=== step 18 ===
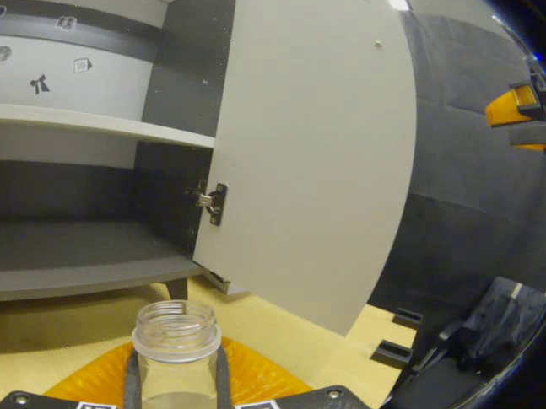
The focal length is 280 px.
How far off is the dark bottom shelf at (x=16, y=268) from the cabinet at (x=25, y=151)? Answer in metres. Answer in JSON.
{"answer_m": 0.278}

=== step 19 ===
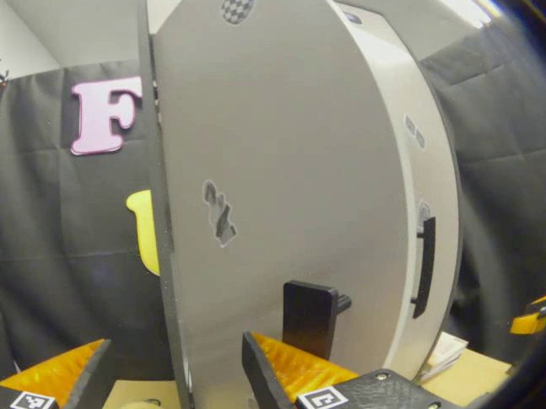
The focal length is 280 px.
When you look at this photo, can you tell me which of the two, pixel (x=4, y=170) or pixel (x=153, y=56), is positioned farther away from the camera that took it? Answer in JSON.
{"answer": "pixel (x=4, y=170)"}

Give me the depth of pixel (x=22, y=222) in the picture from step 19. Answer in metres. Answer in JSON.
{"answer_m": 0.552}

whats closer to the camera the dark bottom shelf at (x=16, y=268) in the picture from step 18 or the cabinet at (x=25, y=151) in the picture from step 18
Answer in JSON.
{"answer": "dark bottom shelf"}

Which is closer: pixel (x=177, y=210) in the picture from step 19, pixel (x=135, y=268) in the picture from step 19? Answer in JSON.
{"answer": "pixel (x=177, y=210) in the picture from step 19"}

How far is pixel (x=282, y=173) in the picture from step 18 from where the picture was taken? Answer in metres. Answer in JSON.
{"answer_m": 0.305}

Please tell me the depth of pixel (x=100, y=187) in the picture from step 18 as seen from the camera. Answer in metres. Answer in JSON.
{"answer_m": 0.455}

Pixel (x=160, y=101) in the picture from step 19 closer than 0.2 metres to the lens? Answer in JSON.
{"answer": false}

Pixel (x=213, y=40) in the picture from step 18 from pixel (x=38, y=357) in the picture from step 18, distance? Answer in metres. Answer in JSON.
{"answer_m": 0.614}

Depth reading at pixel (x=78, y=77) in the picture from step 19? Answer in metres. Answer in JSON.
{"answer_m": 0.718}

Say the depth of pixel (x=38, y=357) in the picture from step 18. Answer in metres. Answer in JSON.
{"answer_m": 0.174}

